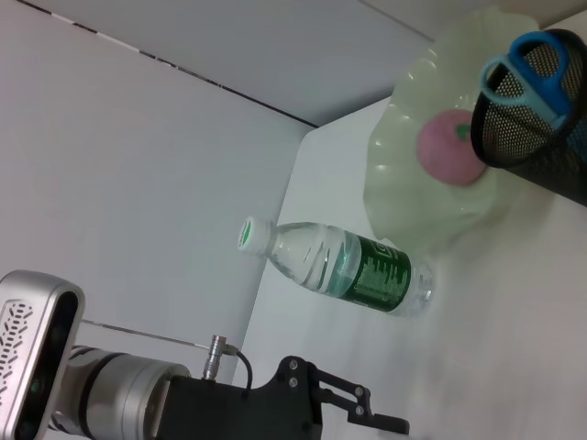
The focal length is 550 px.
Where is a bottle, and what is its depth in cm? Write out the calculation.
Position in the image: (341, 265)
Edges: (240, 234), (431, 290)
Apparent span = sqrt((431 - 240)^2 + (290 - 234)^2) = 199 px
Physical span: about 17.8 cm
Depth = focal length * physical span / apparent span = 550 * 17.8 / 199 = 49.2 cm
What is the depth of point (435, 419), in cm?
44.5
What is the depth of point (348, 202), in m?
0.703
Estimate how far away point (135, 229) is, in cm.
82.3
